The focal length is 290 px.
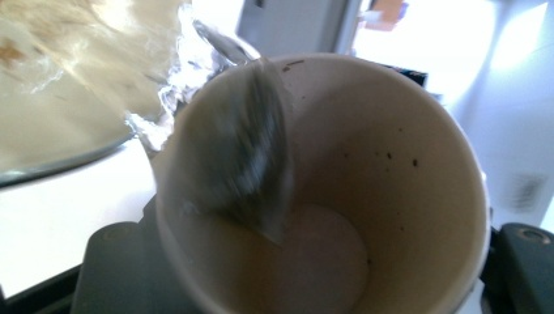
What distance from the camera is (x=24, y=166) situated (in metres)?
0.191

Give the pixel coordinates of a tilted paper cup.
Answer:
[392,162]

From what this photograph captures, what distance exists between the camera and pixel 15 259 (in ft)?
0.665

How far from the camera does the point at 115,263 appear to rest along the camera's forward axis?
5.6cm

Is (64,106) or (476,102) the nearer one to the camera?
(64,106)

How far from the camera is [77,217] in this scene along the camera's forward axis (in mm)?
243

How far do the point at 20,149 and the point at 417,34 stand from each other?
258.6 cm

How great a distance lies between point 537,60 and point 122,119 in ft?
8.769

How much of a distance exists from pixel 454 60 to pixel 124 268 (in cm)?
274.3

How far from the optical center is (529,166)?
2045 millimetres

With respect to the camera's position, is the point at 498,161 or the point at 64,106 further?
the point at 498,161

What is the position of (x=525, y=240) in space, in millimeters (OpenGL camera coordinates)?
(55, -18, -62)

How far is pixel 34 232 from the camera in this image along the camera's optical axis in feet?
0.690

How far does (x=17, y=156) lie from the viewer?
0.185m

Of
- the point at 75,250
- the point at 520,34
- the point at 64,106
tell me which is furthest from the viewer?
the point at 520,34

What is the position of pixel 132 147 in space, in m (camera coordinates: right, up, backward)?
(-0.144, 0.009, -0.283)

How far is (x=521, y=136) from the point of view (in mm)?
2061

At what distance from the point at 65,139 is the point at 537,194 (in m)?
2.755
